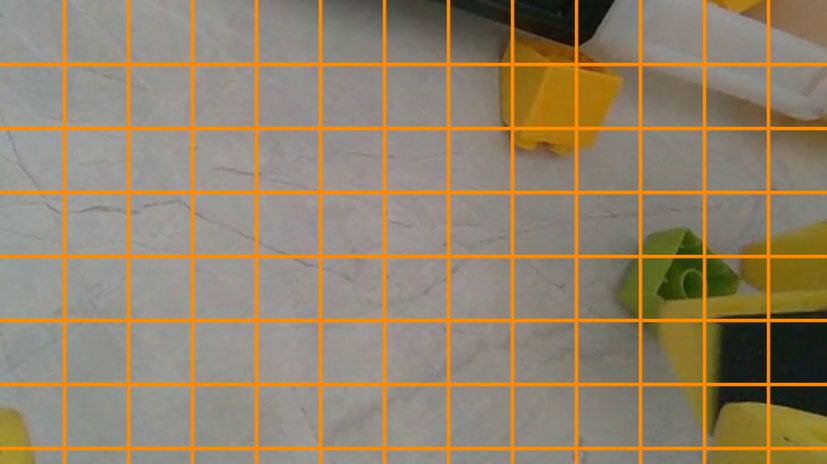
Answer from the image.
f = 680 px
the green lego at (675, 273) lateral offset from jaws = right by 115 millimetres
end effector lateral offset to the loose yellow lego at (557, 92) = right by 67 millimetres
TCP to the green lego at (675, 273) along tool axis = 142 millimetres
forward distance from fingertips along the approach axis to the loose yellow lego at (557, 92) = 159 millimetres
